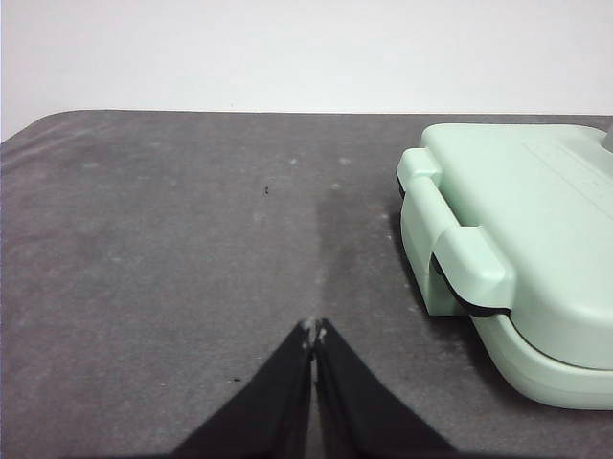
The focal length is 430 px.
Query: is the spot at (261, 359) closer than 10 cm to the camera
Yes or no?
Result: no
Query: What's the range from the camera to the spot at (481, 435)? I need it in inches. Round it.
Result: About 9 in.
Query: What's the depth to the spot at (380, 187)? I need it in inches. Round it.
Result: It's 19 in away.
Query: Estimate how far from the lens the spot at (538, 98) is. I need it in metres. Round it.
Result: I'd say 0.71 m.
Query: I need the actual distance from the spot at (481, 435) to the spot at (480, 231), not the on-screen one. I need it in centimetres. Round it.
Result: Roughly 11 cm.
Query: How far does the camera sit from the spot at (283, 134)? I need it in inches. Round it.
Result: Depth: 24 in.
